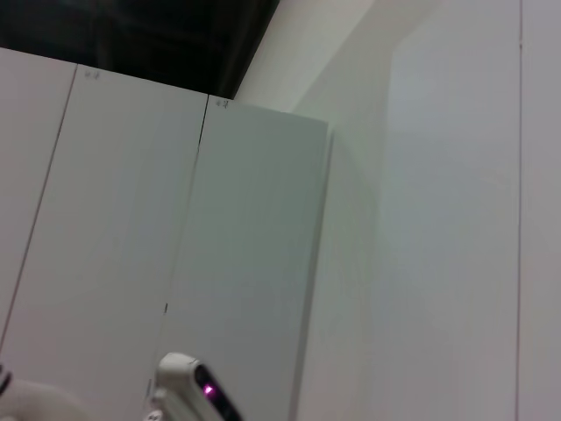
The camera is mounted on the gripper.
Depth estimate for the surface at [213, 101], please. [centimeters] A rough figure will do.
165
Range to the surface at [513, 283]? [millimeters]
650
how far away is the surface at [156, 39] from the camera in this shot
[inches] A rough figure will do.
195
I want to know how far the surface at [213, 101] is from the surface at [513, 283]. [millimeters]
1196
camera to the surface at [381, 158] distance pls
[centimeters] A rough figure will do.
115
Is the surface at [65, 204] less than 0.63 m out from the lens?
no
